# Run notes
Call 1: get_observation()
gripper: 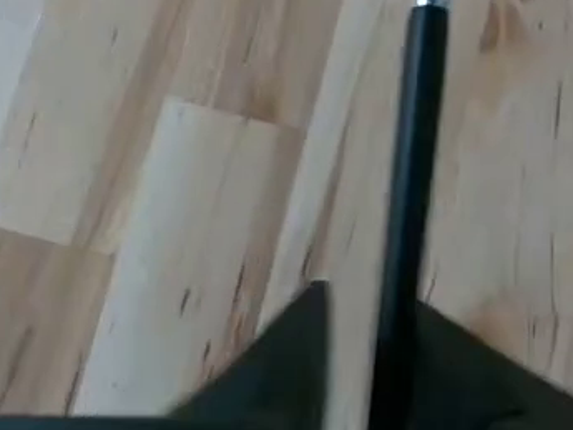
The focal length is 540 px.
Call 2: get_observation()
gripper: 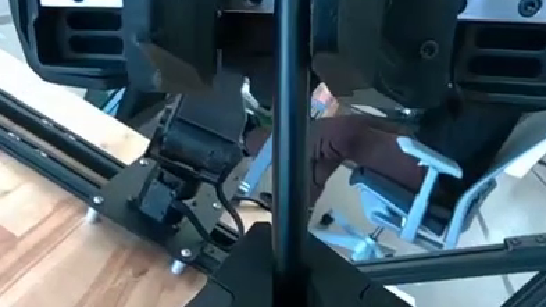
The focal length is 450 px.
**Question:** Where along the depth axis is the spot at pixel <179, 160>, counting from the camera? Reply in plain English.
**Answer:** Maybe 435 mm.

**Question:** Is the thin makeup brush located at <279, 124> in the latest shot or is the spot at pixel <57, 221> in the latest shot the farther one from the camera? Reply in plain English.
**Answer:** The spot at pixel <57, 221> in the latest shot is further away.

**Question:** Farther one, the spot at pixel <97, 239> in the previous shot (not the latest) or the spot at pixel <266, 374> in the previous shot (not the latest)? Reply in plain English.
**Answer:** The more distant is the spot at pixel <97, 239> in the previous shot (not the latest).

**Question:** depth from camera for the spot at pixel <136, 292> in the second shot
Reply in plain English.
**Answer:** Close to 410 mm.

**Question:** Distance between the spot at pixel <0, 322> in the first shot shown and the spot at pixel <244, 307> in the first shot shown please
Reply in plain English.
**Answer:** They're about 70 mm apart.

